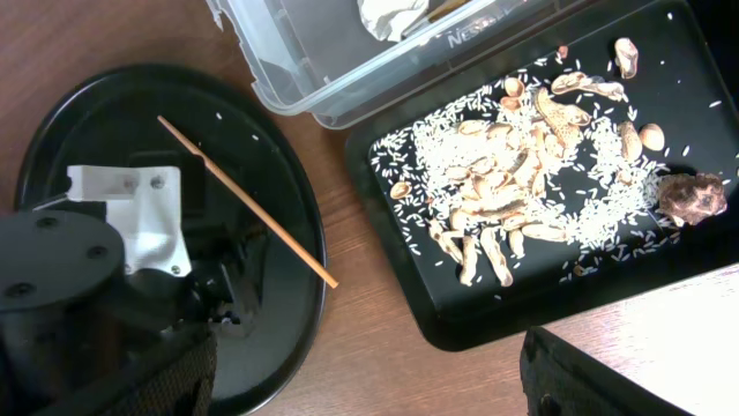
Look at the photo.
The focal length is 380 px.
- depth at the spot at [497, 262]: 30.1 centimetres
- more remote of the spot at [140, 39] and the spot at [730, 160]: the spot at [140, 39]
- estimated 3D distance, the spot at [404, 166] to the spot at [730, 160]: 22.7 centimetres
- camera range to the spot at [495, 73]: 28.8 centimetres
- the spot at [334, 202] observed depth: 33.6 centimetres
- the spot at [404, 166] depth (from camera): 31.4 centimetres
